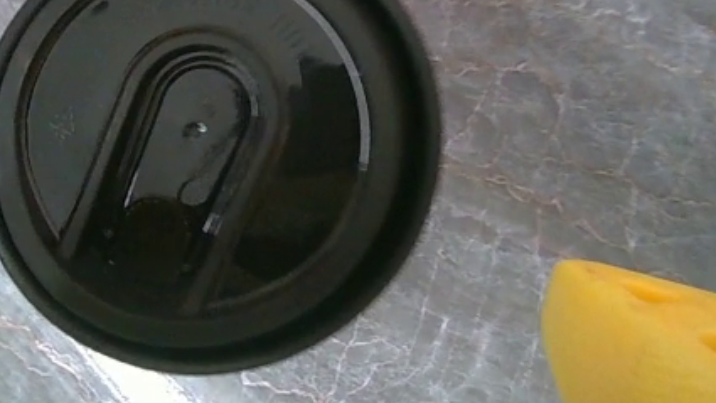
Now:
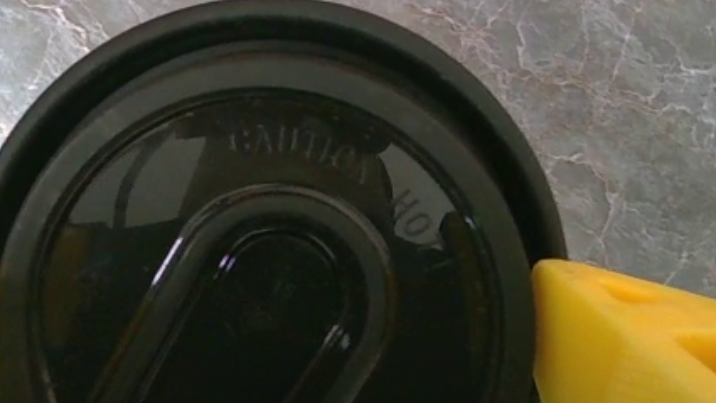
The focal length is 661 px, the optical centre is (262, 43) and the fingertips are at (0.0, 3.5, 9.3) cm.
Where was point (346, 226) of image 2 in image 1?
[239, 48]
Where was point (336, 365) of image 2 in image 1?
[253, 148]
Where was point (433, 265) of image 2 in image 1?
[311, 66]
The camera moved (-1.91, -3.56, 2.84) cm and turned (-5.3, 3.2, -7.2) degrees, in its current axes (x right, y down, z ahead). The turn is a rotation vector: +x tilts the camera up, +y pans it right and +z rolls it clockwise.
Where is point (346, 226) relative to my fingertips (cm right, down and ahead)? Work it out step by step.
In image 1: (239, 48)
Lens distortion: small
Corrected for the turn = (239, 48) rotated by (5.3, -3.2, 7.2) degrees = (205, -19)
Disparity in y = -19 - 226 = -245 px
Pixels from centre = -19 - 43 = -62 px
Depth = (focal length * move down - pixels from centre * move ahead) / disparity = (661 * (-3.56) - (-62) * 2.84) / (-245) = (-2353.16 - (-176.08)) / (-245) = -2177.08 / (-245) = 8.9 cm
Right of the camera = (x - centre x) * depth / focal length = (346 - 262) * 8.9 / 661 = 1.1 cm
Down from the camera = (y - centre y) * depth / focal length = (226 - 43) * 8.9 / 661 = 2.5 cm
From the fingertips = (right, down, depth) - fingertips = (1.1, 2.5, 8.9) - (0.0, 3.5, 9.3) = (1.1, -1.0, -0.4) cm
Between the fingers? maybe
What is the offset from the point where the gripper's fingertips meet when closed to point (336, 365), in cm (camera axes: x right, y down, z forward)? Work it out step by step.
In image 1: (253, 148)
Lens distortion: small
Corrected for the turn = (253, 148) rotated by (5.3, -3.2, 7.2) degrees = (207, 82)
Disparity in y = 82 - 365 = -283 px
Pixels from centre = 82 - 43 = 39 px
Depth = (focal length * move down - pixels from centre * move ahead) / disparity = (661 * (-3.56) - 39 * 2.84) / (-283) = (-2353.16 - 110.76) / (-283) = -2463.92 / (-283) = 8.7 cm
Right of the camera = (x - centre x) * depth / focal length = (336 - 262) * 8.7 / 661 = 1.0 cm
Down from the camera = (y - centre y) * depth / focal length = (365 - 43) * 8.7 / 661 = 4.2 cm
From the fingertips = (right, down, depth) - fingertips = (1.0, 4.2, 8.7) - (0.0, 3.5, 9.3) = (1.0, 0.7, -0.6) cm
Between the fingers? yes
